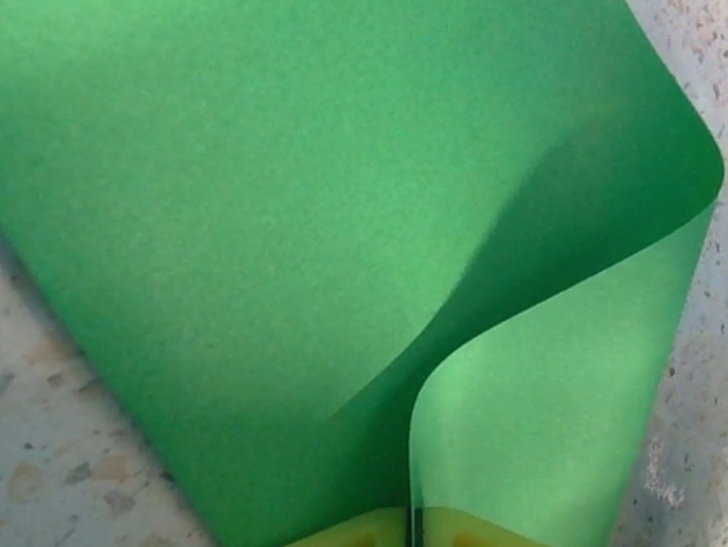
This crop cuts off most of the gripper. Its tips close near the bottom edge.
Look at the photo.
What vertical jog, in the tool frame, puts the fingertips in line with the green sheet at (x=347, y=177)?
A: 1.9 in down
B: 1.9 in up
B
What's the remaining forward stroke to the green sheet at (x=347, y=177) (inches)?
0.6 in
